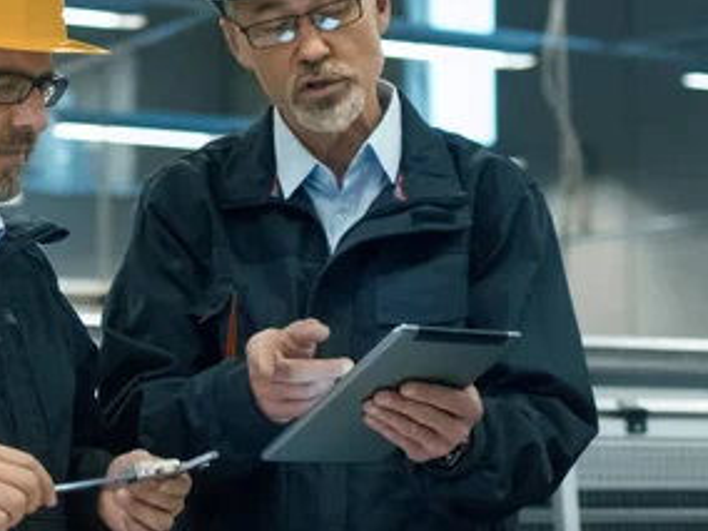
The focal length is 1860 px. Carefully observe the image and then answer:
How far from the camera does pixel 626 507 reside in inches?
124

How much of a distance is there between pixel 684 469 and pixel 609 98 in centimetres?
868

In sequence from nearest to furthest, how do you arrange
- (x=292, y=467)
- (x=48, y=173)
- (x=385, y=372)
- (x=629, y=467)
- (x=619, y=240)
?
(x=385, y=372)
(x=292, y=467)
(x=629, y=467)
(x=48, y=173)
(x=619, y=240)

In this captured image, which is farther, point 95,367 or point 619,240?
point 619,240

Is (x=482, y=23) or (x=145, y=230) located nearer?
(x=145, y=230)

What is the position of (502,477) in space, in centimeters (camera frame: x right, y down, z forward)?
(15, 21, 186)

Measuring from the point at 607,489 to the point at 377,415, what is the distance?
4.82 ft

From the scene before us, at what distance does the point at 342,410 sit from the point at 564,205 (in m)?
9.55

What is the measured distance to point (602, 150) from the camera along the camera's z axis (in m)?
11.7

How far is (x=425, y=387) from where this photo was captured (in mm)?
1732

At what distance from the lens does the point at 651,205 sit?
11.4m

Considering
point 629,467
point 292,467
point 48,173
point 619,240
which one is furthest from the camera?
point 619,240

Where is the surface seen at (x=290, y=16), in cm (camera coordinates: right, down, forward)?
(-7, -28, 209)

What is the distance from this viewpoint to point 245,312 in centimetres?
204

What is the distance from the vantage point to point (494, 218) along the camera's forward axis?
6.77 ft

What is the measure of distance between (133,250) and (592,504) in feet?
4.19

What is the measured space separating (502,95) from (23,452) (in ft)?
33.7

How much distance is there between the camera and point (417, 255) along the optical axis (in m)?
2.02

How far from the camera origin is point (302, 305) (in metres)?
2.03

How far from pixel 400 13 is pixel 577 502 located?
8.62 meters

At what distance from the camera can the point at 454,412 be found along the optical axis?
5.81 feet

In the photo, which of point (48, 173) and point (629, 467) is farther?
point (48, 173)

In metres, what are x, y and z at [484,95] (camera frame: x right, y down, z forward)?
(0.81, -1.06, 11.72)
